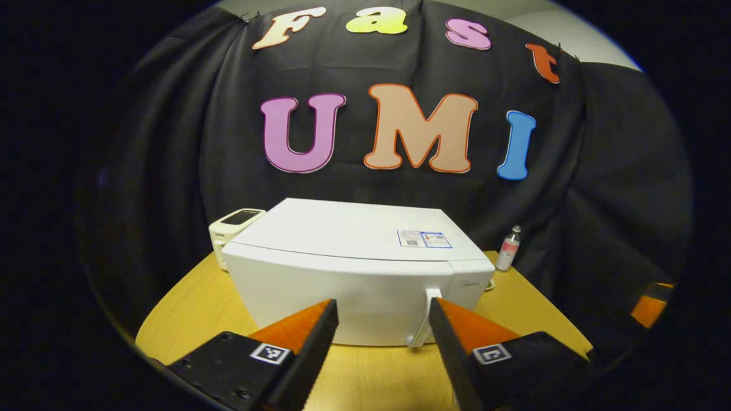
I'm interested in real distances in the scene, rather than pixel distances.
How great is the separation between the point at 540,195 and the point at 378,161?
25.44 inches

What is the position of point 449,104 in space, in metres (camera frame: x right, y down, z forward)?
(0.256, -0.367, 0.548)

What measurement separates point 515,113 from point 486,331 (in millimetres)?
778

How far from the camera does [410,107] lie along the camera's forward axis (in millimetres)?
562

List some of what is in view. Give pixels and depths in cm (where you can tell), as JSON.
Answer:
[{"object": "white microwave", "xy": [358, 272], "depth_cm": 23.8}, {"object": "wooden table", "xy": [194, 311]}]

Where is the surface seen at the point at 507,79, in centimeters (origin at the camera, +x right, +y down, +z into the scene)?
(49.0, -52.7, 47.7)

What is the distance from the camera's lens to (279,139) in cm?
64.3

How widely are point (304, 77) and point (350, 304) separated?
761mm

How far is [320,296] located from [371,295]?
0.069 meters

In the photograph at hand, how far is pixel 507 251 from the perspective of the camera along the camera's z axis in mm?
509

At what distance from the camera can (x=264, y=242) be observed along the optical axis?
0.907 ft

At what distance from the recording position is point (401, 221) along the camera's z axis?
38.8 cm

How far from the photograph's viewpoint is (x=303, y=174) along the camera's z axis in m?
0.672

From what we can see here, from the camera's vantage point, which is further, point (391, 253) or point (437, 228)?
point (437, 228)

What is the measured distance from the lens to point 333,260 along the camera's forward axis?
252 millimetres

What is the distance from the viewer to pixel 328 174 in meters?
0.663

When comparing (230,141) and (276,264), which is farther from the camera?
(230,141)

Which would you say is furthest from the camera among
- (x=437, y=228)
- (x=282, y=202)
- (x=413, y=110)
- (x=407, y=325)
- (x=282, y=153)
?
(x=282, y=153)
